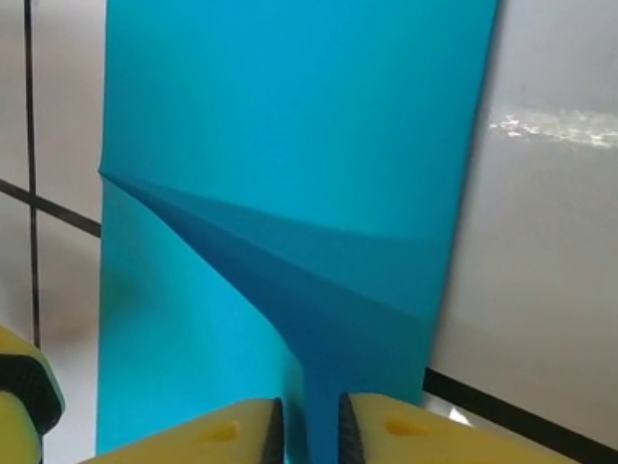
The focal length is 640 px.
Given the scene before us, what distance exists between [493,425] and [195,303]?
6.7cm

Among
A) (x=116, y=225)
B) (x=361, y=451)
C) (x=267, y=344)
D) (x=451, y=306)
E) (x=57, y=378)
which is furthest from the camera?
(x=57, y=378)

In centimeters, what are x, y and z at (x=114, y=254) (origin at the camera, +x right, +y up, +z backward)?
(-4.8, -0.5, -15.7)

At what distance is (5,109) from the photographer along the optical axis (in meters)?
0.18

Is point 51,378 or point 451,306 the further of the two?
point 51,378

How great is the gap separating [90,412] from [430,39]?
0.463ft

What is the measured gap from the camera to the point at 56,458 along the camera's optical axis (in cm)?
19.9

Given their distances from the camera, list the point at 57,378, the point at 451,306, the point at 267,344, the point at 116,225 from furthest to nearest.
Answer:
1. the point at 57,378
2. the point at 116,225
3. the point at 267,344
4. the point at 451,306

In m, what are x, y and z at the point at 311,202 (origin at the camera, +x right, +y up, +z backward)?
(0.000, 0.005, -0.111)

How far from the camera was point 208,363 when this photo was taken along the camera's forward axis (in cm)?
13.7

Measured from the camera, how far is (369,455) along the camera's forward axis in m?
0.07

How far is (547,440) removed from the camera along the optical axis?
9.1cm

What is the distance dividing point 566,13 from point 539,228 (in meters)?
0.03

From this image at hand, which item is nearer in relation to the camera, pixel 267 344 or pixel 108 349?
pixel 267 344

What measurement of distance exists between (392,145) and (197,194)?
49 mm

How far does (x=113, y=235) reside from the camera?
6.12 inches

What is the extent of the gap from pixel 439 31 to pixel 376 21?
0.01m

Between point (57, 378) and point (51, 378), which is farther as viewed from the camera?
point (57, 378)

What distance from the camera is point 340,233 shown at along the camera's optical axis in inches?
4.26

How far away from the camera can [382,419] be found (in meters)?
0.08

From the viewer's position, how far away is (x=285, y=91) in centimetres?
11.1

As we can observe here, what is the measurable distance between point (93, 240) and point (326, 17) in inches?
3.61

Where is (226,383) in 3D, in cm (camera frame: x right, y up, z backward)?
(-1.7, -3.1, -13.3)
